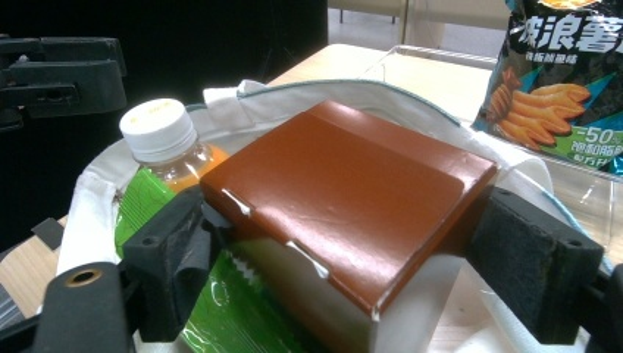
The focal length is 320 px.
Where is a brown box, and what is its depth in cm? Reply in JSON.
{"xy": [351, 197], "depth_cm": 6.8}
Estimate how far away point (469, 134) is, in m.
0.15
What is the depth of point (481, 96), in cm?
43.9
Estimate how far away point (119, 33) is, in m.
1.02
